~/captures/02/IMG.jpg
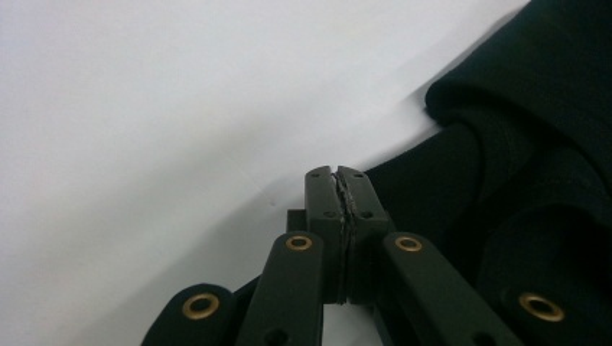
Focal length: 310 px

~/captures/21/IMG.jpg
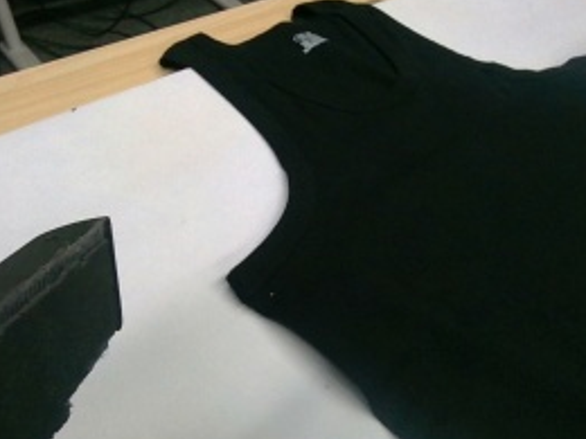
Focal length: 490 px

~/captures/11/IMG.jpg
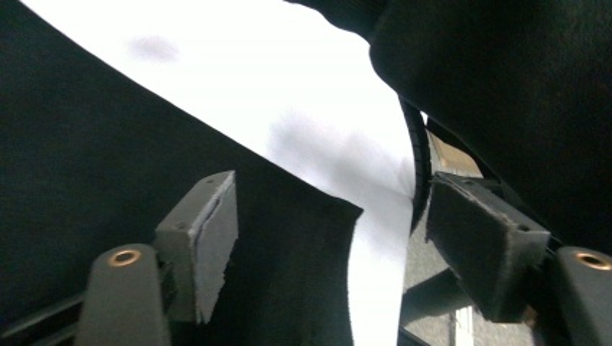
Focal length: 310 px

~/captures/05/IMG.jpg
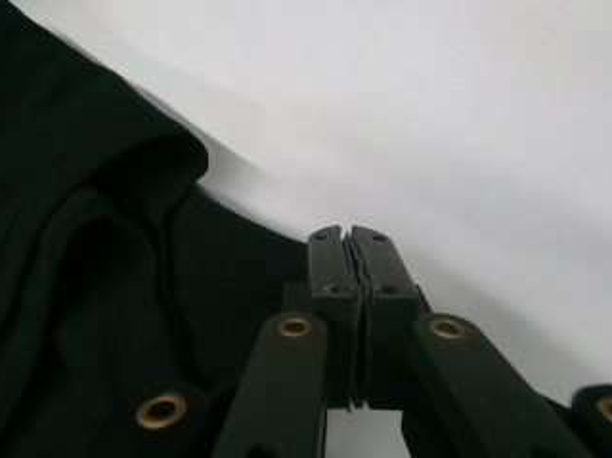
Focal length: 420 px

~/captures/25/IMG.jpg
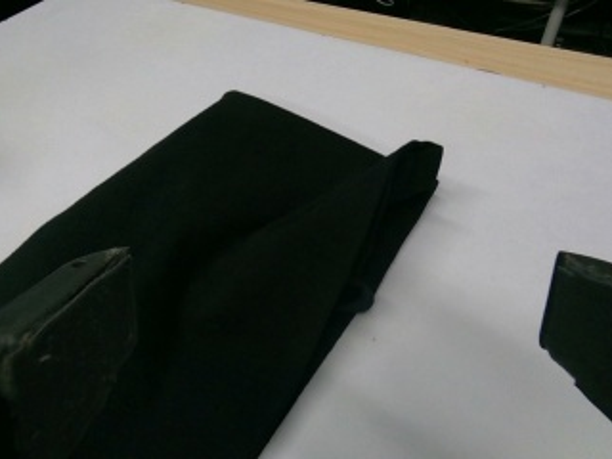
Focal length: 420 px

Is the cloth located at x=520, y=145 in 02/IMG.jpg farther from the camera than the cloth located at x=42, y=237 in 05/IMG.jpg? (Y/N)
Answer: N
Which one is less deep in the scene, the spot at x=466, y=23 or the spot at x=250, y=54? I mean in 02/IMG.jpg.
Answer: the spot at x=250, y=54
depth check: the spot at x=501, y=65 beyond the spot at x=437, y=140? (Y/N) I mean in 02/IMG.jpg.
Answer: Y
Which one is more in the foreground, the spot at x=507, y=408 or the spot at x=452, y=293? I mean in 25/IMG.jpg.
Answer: the spot at x=507, y=408
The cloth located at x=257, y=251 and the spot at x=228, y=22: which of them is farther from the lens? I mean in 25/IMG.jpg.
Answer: the spot at x=228, y=22
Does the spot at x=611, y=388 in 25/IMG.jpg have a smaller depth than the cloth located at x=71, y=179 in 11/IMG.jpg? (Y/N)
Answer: Y
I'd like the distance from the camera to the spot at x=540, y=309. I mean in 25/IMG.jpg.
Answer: about 8.0 in
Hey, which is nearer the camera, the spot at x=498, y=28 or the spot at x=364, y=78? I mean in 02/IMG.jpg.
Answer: the spot at x=364, y=78
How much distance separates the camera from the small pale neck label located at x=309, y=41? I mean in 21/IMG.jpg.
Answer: about 16.1 in
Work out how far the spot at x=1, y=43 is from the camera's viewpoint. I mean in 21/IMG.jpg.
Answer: about 59.1 in
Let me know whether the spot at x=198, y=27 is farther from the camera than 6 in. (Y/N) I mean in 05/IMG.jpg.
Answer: Y
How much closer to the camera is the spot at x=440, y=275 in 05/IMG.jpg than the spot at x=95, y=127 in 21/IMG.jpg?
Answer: 6.9 in
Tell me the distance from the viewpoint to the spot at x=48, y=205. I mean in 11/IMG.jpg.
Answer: about 4.7 in
